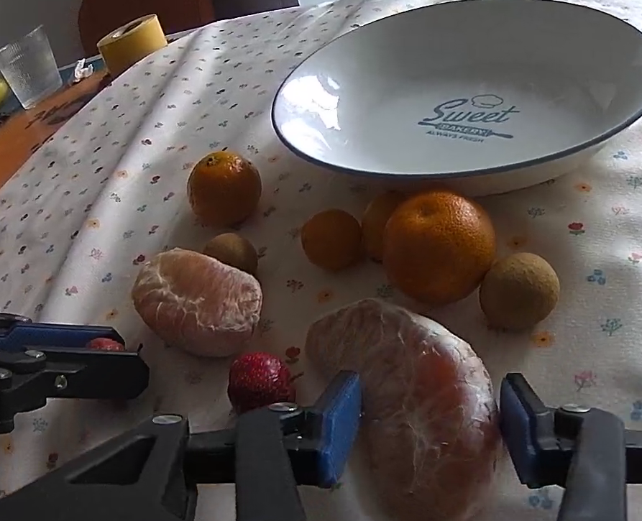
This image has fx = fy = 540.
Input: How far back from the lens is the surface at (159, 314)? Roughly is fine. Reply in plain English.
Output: The distance between the lens and the surface at (159, 314) is 21 cm.
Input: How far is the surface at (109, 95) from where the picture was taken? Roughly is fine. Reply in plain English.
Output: From where the picture was taken, the surface at (109, 95) is about 51 cm away.
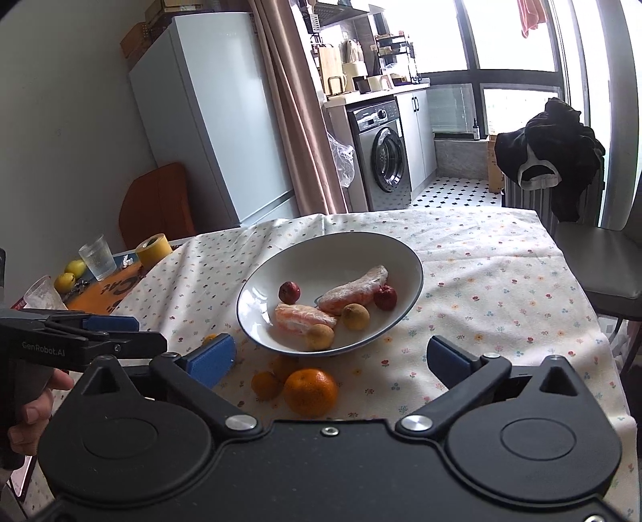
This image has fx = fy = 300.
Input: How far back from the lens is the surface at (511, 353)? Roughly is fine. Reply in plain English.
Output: The distance between the lens and the surface at (511, 353) is 22 cm.
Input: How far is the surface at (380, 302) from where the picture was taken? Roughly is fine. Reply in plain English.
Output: From where the picture was taken, the surface at (380, 302) is about 31 cm away.
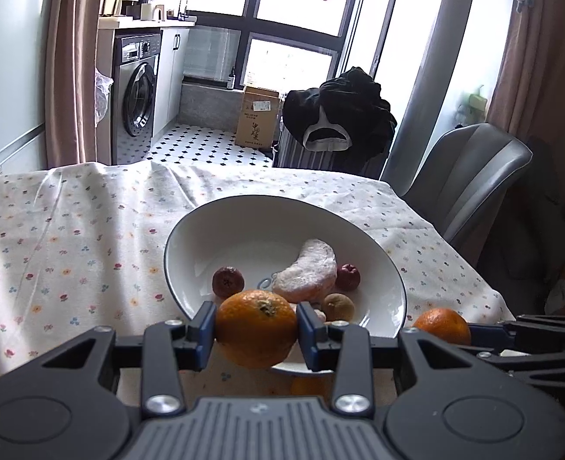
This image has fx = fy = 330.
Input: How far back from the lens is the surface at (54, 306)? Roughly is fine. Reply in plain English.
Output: The distance between the lens and the surface at (54, 306) is 20 cm.
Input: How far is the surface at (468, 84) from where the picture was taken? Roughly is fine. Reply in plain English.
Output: From where the picture was taken, the surface at (468, 84) is about 110 cm away.
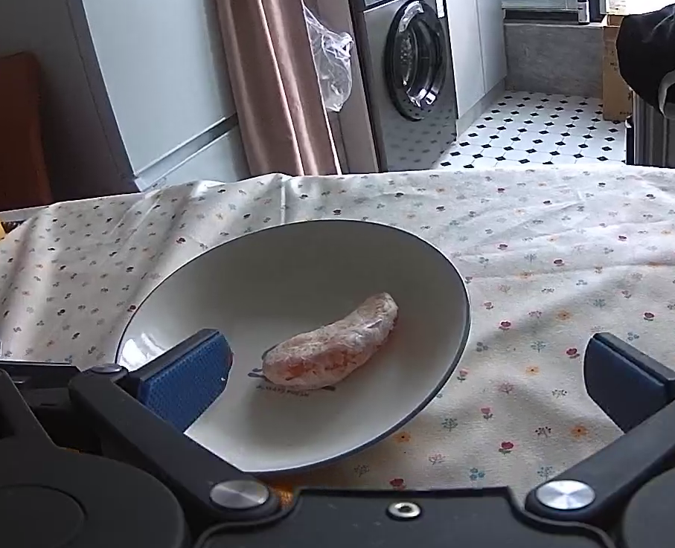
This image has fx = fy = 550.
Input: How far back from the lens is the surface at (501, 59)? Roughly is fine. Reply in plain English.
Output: The distance between the lens and the surface at (501, 59) is 256 cm.
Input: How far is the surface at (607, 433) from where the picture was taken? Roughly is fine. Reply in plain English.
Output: From where the picture was taken, the surface at (607, 433) is about 25 cm away.
